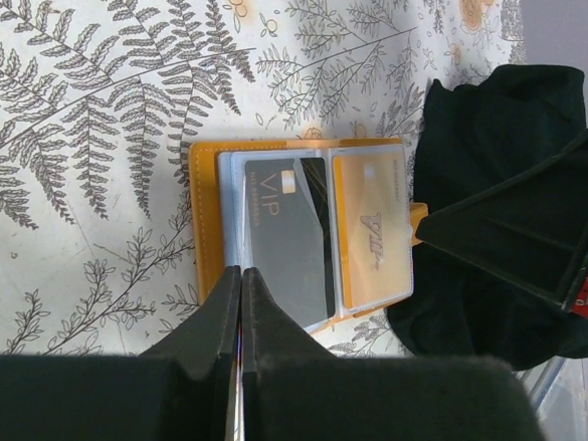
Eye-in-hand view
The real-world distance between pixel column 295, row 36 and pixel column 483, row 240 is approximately 14.3 centimeters.
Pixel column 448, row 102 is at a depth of 33.0 centimeters.
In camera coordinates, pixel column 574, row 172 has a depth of 20.2 centimeters.
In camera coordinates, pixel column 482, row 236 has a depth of 22.9 centimeters.
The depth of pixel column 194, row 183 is 18.0 centimeters.
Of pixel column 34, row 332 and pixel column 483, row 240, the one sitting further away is pixel column 483, row 240.
